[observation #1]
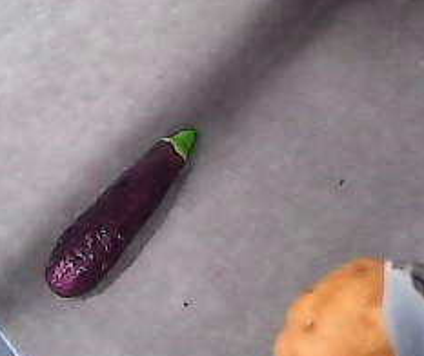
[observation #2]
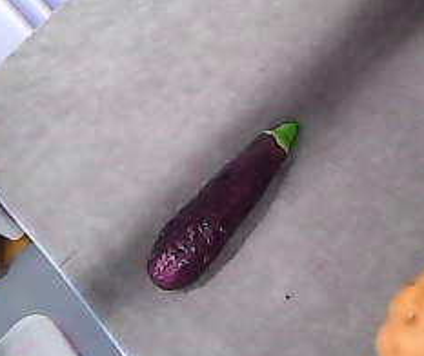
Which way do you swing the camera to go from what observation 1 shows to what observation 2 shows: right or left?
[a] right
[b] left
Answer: b
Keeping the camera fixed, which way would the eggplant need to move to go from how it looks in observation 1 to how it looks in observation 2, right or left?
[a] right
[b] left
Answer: a
